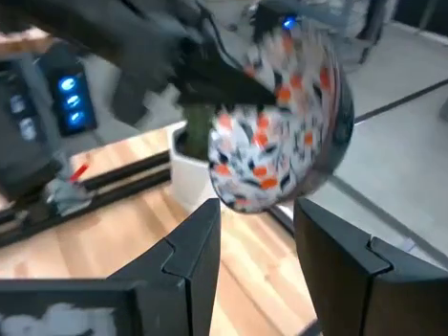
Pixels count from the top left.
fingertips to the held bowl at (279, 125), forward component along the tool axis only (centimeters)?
14.8 cm from the fingertips.

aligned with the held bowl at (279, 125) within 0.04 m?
Yes.

